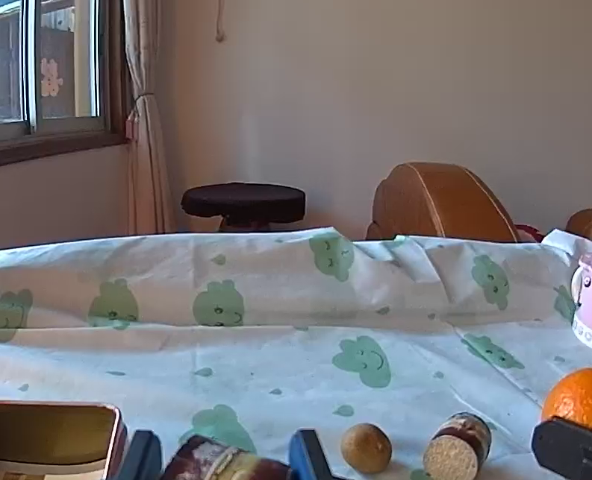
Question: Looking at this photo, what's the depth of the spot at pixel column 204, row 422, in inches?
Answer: 10.0 in

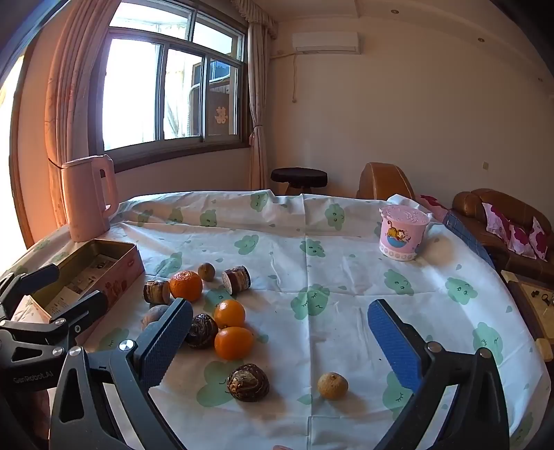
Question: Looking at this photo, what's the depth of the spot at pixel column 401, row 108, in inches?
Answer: 69.8 in

